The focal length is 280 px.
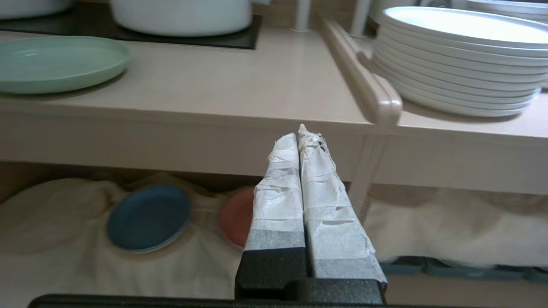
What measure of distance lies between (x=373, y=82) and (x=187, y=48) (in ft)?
1.074

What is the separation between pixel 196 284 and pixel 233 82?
44.9cm

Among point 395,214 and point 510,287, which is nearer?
point 395,214

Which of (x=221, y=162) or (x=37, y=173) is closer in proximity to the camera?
(x=221, y=162)

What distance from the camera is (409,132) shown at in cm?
32.1

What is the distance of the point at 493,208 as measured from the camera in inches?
21.21

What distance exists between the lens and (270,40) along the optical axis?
1.804 feet

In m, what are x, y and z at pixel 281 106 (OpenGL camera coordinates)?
(0.005, 0.058, -0.328)

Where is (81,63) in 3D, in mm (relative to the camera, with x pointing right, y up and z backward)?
(-289, 135, -401)

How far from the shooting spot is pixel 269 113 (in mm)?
311

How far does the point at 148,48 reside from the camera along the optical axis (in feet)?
1.553

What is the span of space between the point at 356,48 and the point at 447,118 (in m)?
0.188

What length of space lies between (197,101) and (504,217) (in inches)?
24.55

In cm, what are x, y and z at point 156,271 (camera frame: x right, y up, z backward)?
(-25.3, -24.4, -57.2)

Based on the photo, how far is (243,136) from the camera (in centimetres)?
31.5

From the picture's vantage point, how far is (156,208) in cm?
67.0

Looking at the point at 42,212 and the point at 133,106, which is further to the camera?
the point at 42,212

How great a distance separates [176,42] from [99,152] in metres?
0.270

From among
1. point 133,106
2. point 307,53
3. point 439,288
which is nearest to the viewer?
point 133,106

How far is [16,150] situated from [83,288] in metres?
0.372

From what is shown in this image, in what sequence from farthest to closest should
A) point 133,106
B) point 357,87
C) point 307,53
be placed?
point 307,53 → point 357,87 → point 133,106

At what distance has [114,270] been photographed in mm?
568

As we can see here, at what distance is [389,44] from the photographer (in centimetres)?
35.7
